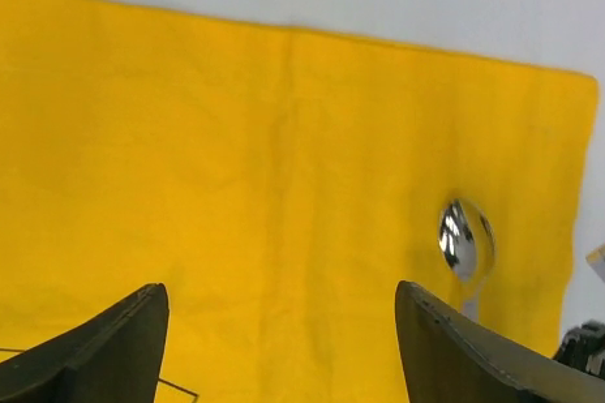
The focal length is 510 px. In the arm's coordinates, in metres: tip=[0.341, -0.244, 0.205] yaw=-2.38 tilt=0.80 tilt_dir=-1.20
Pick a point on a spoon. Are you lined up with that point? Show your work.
Spoon: at (466, 235)
Spot straight below the gripper: (176, 222)
Gap right in the image ~ 0.224 m
Gap up in the image ~ -0.022 m
Image right, in the arm's axes = (cos(yaw), sin(yaw)) = (cos(-2.38), sin(-2.38)) = (-0.724, -0.690)
Image up, in the arm's axes = (-sin(yaw), cos(yaw)) = (0.690, -0.724)
Move = gap right * image right + gap up * image up = 0.224 * (-0.724, -0.690) + (-0.022) * (0.690, -0.724) = (-0.177, -0.139) m
Target = tip + move = (0.341, -0.244) + (-0.177, -0.139) = (0.164, -0.383) m
Length of the move = sqrt((-0.177)**2 + (-0.139)**2) = 0.225 m
Lined up (within 0.02 m)? 0.225 >= 0.02, so no
